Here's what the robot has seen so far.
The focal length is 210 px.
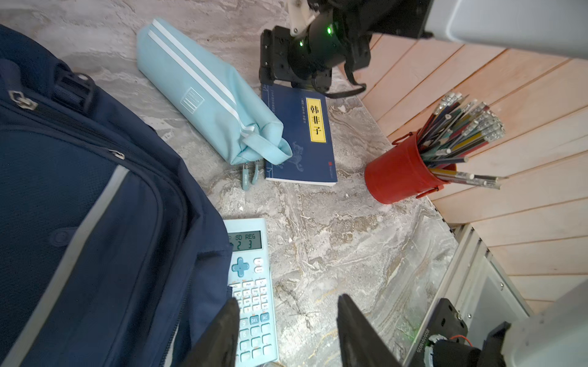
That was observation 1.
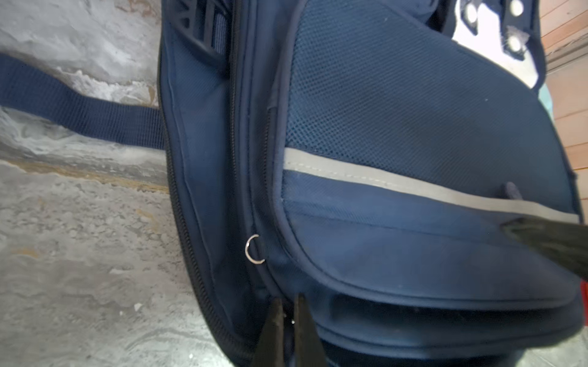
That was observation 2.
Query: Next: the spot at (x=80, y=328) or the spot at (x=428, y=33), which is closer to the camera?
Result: the spot at (x=80, y=328)
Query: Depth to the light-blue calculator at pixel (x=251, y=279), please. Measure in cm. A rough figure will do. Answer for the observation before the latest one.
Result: 26 cm
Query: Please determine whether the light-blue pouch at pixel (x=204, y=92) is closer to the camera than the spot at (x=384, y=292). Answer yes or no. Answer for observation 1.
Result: yes
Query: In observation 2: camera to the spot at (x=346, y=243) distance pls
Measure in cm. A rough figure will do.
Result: 9 cm
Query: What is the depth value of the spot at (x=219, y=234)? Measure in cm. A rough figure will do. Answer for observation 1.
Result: 22 cm
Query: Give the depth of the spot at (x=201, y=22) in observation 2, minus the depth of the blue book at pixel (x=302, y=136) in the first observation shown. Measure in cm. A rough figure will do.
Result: -26 cm
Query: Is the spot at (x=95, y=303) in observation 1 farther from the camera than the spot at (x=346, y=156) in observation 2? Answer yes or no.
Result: yes
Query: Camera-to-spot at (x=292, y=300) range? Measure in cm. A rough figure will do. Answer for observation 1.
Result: 28 cm
